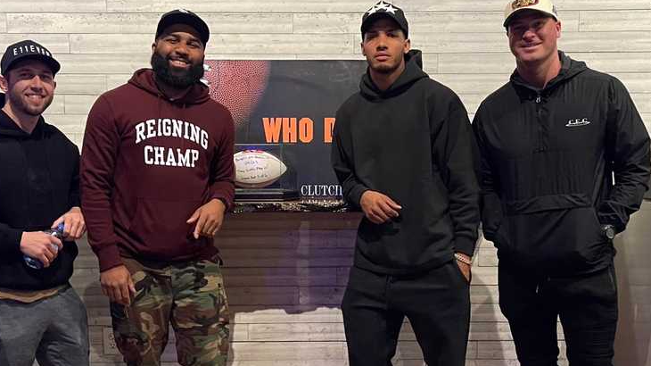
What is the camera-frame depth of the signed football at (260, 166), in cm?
285.0
